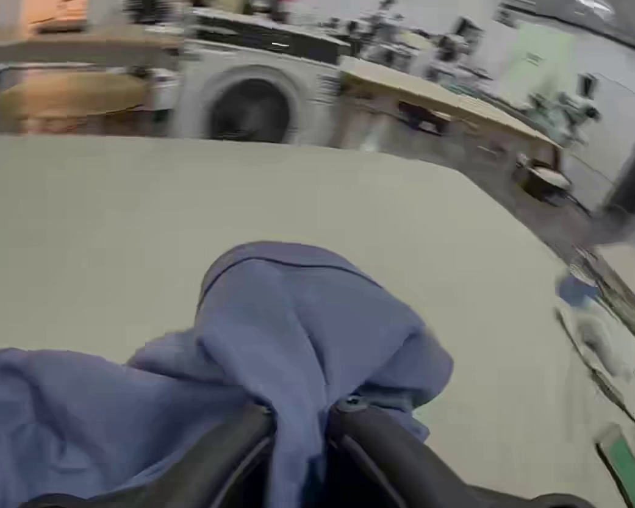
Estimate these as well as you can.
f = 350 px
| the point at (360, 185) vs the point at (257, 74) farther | the point at (257, 74) |
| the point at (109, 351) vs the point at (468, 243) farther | the point at (468, 243) |
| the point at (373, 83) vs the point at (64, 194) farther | the point at (373, 83) |
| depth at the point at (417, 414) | 36.3 cm |
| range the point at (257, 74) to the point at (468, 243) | 90.5 cm |
